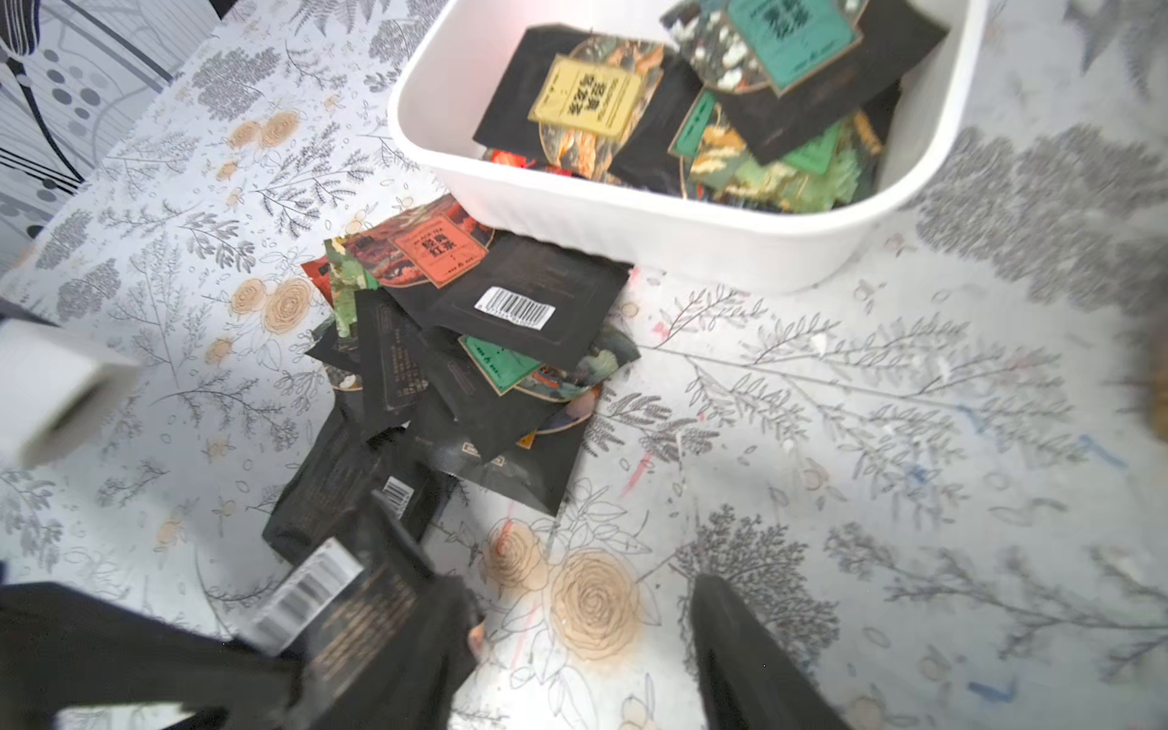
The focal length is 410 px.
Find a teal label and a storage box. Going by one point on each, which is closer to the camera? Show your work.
Teal label: at (687, 140), depth ≈ 18.8 cm
Storage box: at (764, 252), depth ≈ 15.4 cm
Compare the depths: 15.4 < 18.8
Closer to the camera: storage box
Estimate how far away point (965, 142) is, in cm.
19.9
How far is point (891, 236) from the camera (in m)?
0.192
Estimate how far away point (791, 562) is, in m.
0.158
